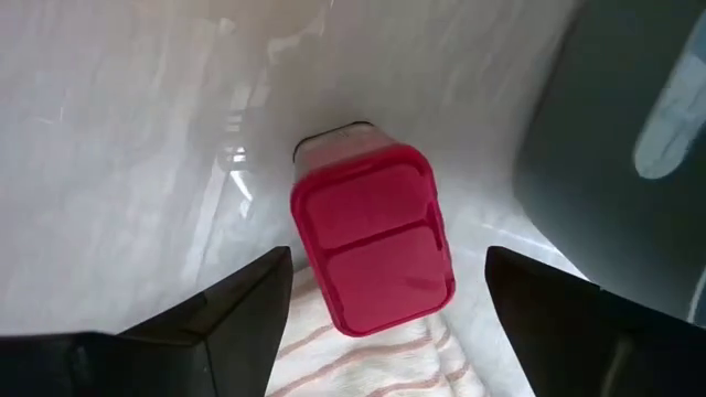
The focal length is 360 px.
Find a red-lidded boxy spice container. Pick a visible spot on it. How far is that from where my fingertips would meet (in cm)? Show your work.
Where the fingertips would meet: pixel (394, 261), depth ≈ 10.9 cm
Red-lidded boxy spice container: pixel (373, 238), depth ≈ 11.4 cm
Forward = object depth − fingertip depth = 11.4 − 10.9 = 0.5 cm
Right of the fingertips ≈ -0.6 cm
Down from the fingertips ≈ -0.6 cm
Total distance = √(forward² + right² + down²) = √(0.5² + (-0.6)² + (-0.6)²) = 1.0 cm
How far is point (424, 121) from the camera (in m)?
0.19
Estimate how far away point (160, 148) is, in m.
0.18
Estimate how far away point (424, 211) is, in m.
0.11
